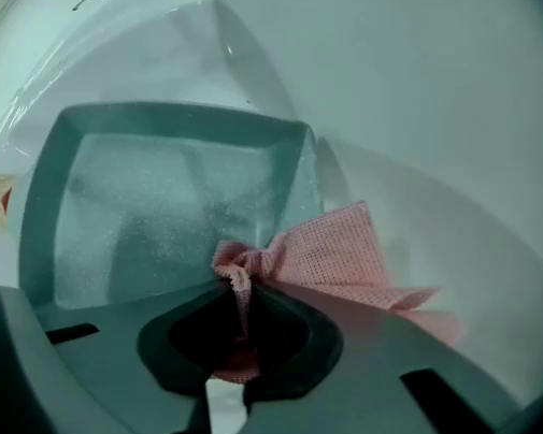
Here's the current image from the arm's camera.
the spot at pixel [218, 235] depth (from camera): 115 millimeters.
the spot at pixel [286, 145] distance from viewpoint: 126 millimeters.
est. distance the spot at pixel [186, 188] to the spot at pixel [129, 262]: 69 millimeters.
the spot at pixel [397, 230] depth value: 96 millimeters.
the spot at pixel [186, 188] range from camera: 110 millimeters.
